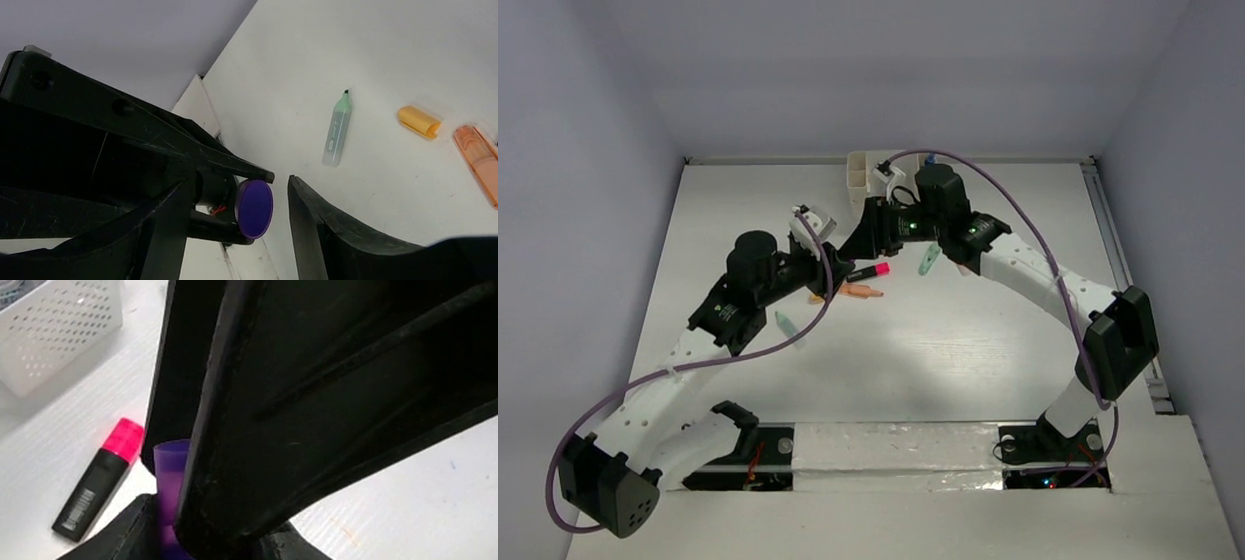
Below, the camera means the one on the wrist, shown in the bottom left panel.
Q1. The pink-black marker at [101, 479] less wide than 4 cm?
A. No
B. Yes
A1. B

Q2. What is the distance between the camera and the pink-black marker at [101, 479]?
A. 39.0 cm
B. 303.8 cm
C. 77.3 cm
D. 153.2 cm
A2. A

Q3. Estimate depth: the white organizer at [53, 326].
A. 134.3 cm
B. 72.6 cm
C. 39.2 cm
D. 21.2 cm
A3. C

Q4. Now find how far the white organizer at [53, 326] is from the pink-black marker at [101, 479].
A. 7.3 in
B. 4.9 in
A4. B

